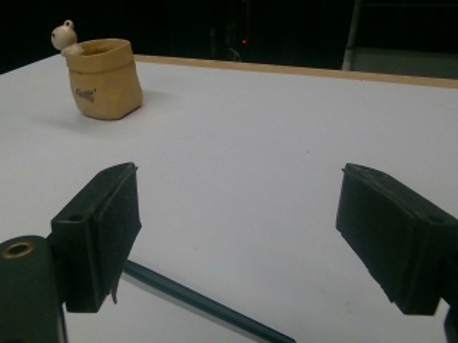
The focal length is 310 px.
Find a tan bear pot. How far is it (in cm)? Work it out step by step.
Location: (105, 85)
Edge pixels: (72, 87), (135, 72)
Apparent size = √((135 − 72)² + (87 − 72)²) = 65 px
Physical size ≈ 7.3 cm
Depth = focal length × physical size / apparent size = 310 × 7.3 / 65 = 34.8 cm
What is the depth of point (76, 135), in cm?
34.5
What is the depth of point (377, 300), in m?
0.157
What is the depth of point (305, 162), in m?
0.262
